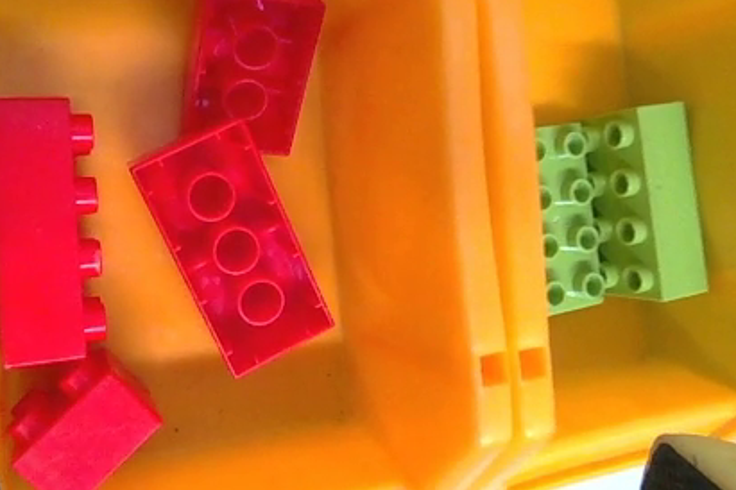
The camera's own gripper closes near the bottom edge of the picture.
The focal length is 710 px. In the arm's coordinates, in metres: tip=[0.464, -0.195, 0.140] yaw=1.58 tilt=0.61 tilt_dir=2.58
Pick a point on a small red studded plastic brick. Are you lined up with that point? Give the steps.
Small red studded plastic brick: at (47, 324)
Going straight down, the gripper lands at: (166, 345)
Gap right in the image: about -0.033 m
Gap up in the image: about 0.010 m
Image right, in the arm's axes = (cos(yaw), sin(yaw)) = (cos(1.58), sin(1.58)) = (-0.009, 1.000)
Image up, in the arm's axes = (-sin(yaw), cos(yaw)) = (-1.000, -0.009)
Move = gap right * image right + gap up * image up = -0.033 * (-0.009, 1.000) + 0.010 * (-1.000, -0.009) = (-0.010, -0.033) m
New position = tip + move = (0.464, -0.195) + (-0.010, -0.033) = (0.454, -0.228) m
Length of the move = sqrt((-0.010)^2 + (-0.033)^2) = 0.034 m
Lined up (within 0.02 m)? 0.034 >= 0.02, so no
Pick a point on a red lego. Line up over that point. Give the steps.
Red lego: at (206, 186)
Going straight down, the gripper lands at: (166, 345)
Gap right in the image: about 0.006 m
Gap up in the image: about 0.045 m
Image right, in the arm's axes = (cos(yaw), sin(yaw)) = (cos(1.58), sin(1.58)) = (-0.009, 1.000)
Image up, in the arm's axes = (-sin(yaw), cos(yaw)) = (-1.000, -0.009)
Move = gap right * image right + gap up * image up = 0.006 * (-0.009, 1.000) + 0.045 * (-1.000, -0.009) = (-0.045, 0.006) m
New position = tip + move = (0.464, -0.195) + (-0.045, 0.006) = (0.419, -0.189) m
Length of the move = sqrt((-0.045)^2 + 0.006^2) = 0.045 m
Lined up before moving (within 0.02 m)? 0.045 >= 0.02, so no
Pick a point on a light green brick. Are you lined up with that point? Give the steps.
Light green brick: at (652, 258)
Going straight down, the gripper lands at: (166, 345)
Gap right in the image: about 0.149 m
Gap up in the image: about 0.026 m
Image right, in the arm's axes = (cos(yaw), sin(yaw)) = (cos(1.58), sin(1.58)) = (-0.009, 1.000)
Image up, in the arm's axes = (-sin(yaw), cos(yaw)) = (-1.000, -0.009)
Move = gap right * image right + gap up * image up = 0.149 * (-0.009, 1.000) + 0.026 * (-1.000, -0.009) = (-0.027, 0.149) m
New position = tip + move = (0.464, -0.195) + (-0.027, 0.149) = (0.437, -0.046) m
Length of the move = sqrt((-0.027)^2 + 0.149^2) = 0.151 m
Lined up (within 0.02 m)? 0.151 >= 0.02, so no
